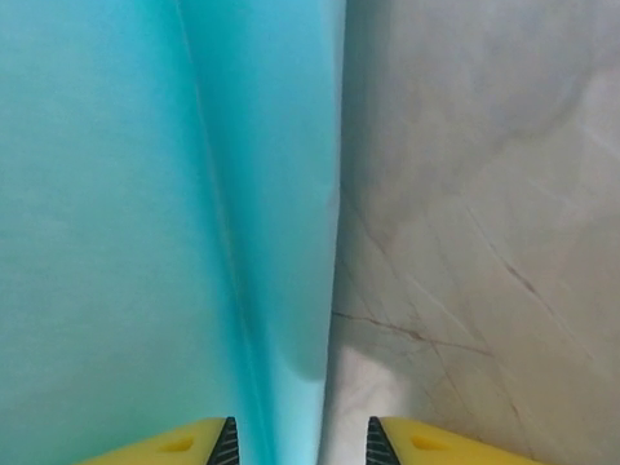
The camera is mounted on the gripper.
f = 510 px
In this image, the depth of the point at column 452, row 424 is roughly 0.085 m.
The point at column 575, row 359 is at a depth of 0.065 m.
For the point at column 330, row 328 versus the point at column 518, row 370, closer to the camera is the point at column 518, row 370.
